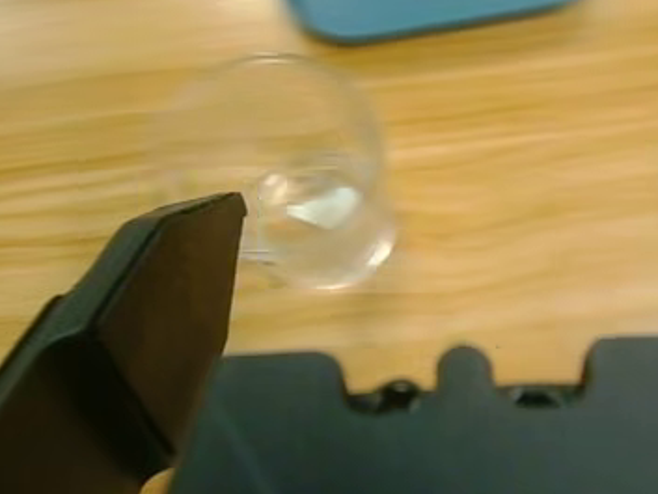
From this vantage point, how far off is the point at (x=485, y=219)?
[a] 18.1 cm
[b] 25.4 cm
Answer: b
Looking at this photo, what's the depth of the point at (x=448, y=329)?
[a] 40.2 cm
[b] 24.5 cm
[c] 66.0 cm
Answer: b
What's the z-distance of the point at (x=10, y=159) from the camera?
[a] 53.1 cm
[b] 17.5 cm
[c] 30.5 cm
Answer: c
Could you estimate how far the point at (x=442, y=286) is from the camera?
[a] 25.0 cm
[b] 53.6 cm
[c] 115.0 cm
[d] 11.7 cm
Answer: a
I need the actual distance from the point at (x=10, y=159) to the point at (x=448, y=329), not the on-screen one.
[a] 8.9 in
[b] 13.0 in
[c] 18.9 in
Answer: a
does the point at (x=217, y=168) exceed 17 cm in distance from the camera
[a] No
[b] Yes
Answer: b
